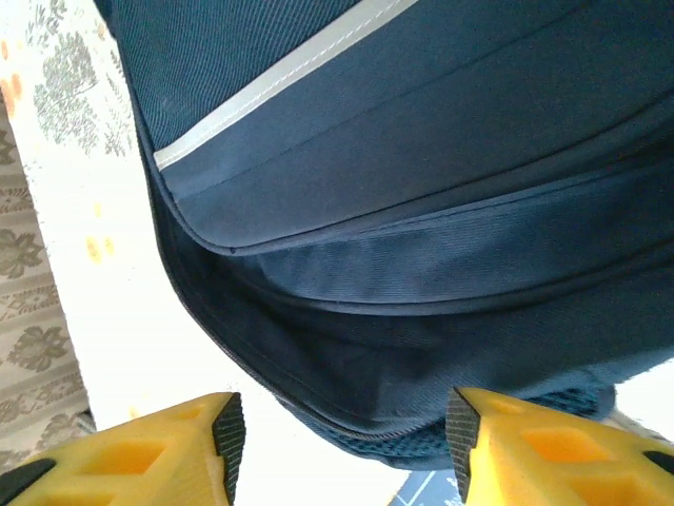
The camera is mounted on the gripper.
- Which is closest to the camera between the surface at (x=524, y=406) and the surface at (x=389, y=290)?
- the surface at (x=524, y=406)
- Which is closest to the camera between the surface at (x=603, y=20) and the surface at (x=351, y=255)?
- the surface at (x=603, y=20)
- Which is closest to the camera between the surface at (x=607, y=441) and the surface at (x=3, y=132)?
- the surface at (x=607, y=441)
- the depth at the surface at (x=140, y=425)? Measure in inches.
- ~2.9 in
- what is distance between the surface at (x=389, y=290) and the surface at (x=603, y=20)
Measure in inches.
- ~4.0 in
